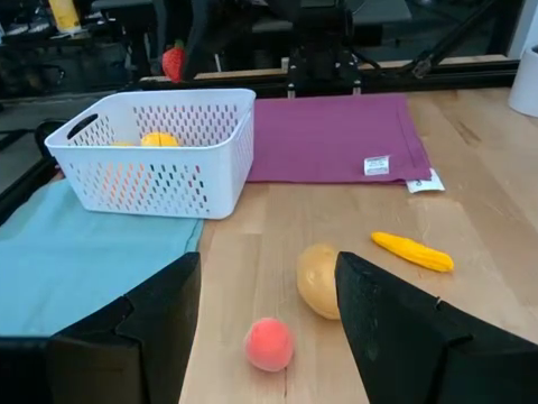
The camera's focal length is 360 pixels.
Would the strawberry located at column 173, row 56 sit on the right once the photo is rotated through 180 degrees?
Yes
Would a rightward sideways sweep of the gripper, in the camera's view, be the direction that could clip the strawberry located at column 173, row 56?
No
